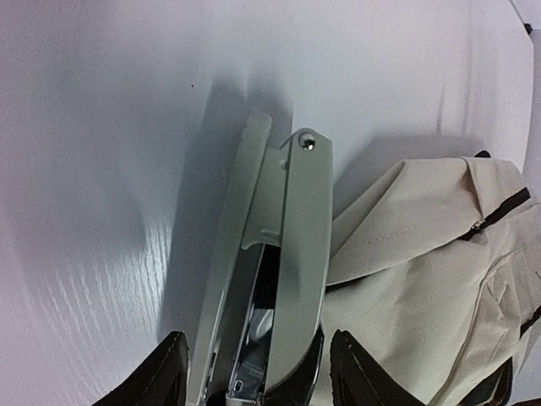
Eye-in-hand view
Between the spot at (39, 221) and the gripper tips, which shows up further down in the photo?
The gripper tips.
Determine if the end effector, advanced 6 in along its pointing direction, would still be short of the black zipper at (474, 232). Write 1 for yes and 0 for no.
0
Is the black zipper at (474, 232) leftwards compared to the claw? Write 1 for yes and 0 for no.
0
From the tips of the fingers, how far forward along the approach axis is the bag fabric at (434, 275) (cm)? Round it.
Roughly 5 cm.
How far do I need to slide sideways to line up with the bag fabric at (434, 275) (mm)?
Right: 100 mm.
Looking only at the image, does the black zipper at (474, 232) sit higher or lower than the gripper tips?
Higher.
